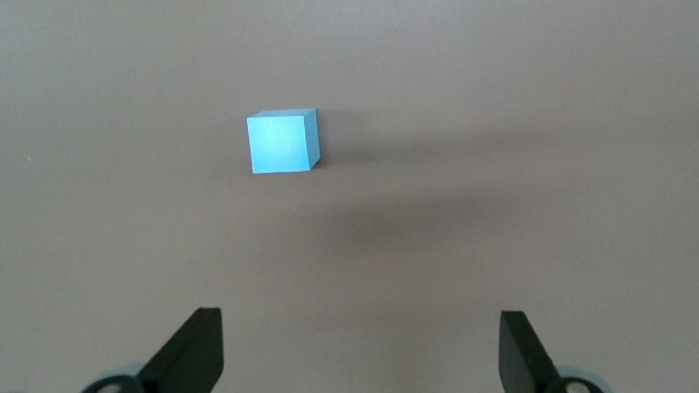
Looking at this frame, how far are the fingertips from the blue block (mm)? 344
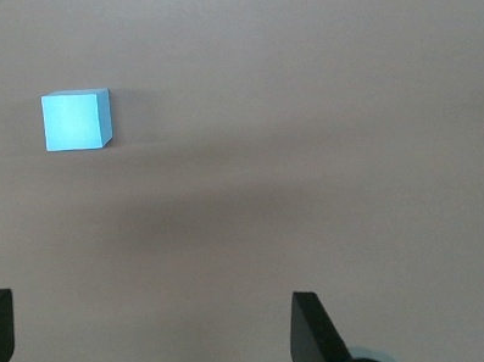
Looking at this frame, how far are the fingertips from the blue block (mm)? 359
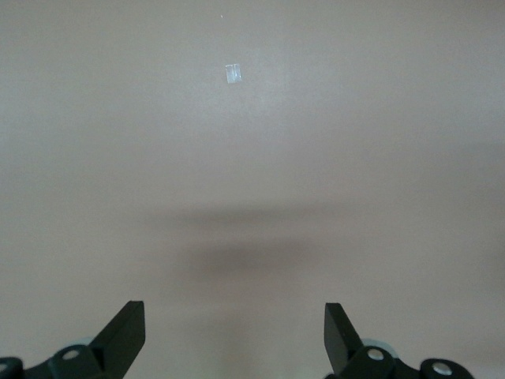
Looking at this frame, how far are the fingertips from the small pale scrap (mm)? 444
